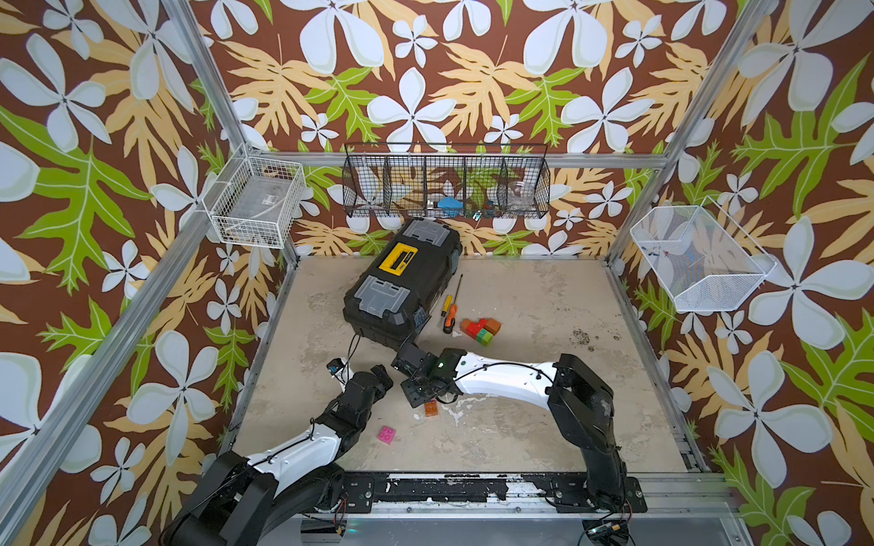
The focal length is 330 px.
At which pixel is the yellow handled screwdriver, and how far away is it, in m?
(448, 301), 1.092 m
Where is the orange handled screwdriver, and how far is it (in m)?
(451, 314), 1.056 m
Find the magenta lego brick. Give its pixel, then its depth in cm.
(386, 434), 82.5 cm
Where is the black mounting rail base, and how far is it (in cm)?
(564, 494), 75.3 cm
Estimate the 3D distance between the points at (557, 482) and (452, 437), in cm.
26.0
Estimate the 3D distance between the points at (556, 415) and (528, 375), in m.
0.07
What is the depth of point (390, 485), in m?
0.77
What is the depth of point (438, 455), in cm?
81.6
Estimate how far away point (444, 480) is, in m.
0.78
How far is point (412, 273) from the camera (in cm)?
94.9
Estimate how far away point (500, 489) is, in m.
0.77
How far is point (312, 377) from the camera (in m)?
0.94
